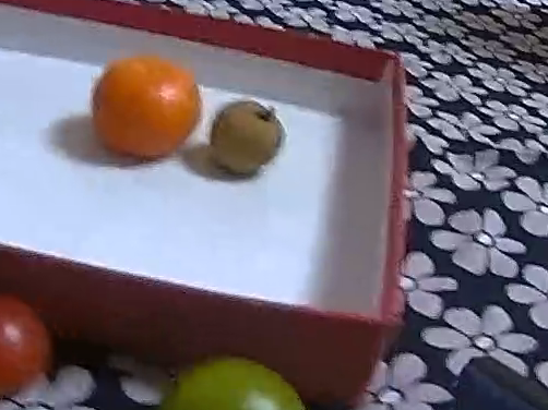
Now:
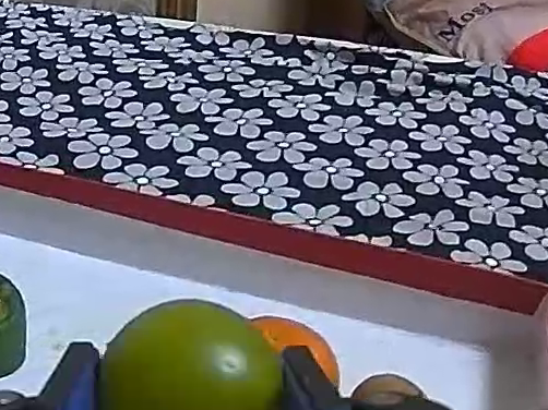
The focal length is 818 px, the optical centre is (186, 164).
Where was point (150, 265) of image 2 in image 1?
[45, 51]
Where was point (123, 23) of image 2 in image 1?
out of view
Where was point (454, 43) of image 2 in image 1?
out of view
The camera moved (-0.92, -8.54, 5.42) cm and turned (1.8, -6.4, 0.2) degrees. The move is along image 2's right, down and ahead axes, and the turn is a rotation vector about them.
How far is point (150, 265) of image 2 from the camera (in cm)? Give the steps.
Match in image 1: (45, 51)
Lens distortion: small
Without the rotation = (45, 51) rotated by (-1.8, 6.4, -0.2) degrees = (138, 79)
Parallax in y = 79 - 265 = -186 px
Pixels from centre = 79 - 164 = -85 px
Depth = (focal length * move down - pixels from centre * move ahead) / parallax = (818 * (-8.54) - (-85) * 5.42) / (-186) = (-6985.72 - (-460.7)) / (-186) = -6525.02 / (-186) = 35.1 cm
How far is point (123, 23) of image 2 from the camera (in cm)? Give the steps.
Match in image 1: out of view, so can't triangulate
Depth ≈ 65.4 cm
